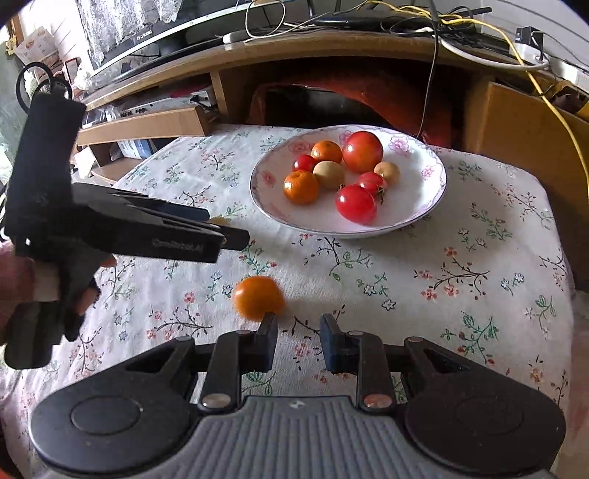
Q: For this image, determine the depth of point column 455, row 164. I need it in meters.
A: 0.263m
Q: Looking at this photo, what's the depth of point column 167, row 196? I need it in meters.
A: 0.307m
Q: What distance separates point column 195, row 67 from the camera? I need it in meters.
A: 0.328m
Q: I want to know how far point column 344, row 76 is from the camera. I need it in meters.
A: 0.372m
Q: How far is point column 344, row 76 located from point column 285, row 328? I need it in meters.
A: 0.398m
